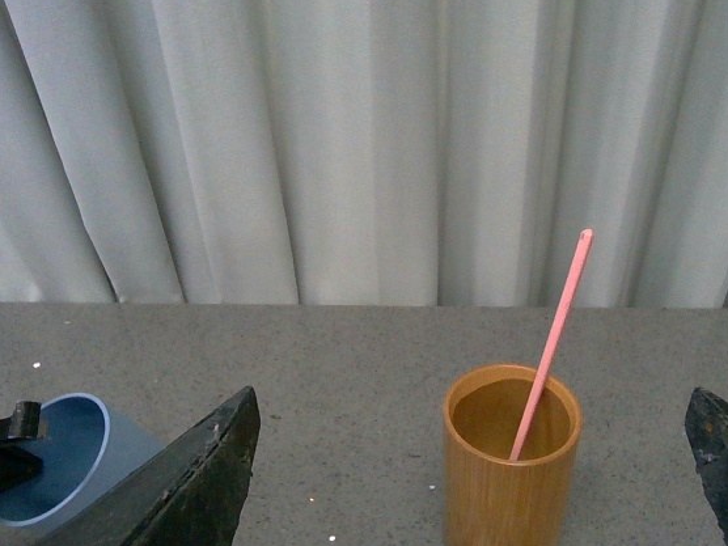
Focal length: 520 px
Prompt: Should the camera pan left to bring the slim pink chopstick @ <585, 237> to the centre of the shot?
Response: no

Prompt: Which way should the gripper move sideways to bump into the slim pink chopstick @ <585, 237>, right or left, from the camera's view?
Response: right

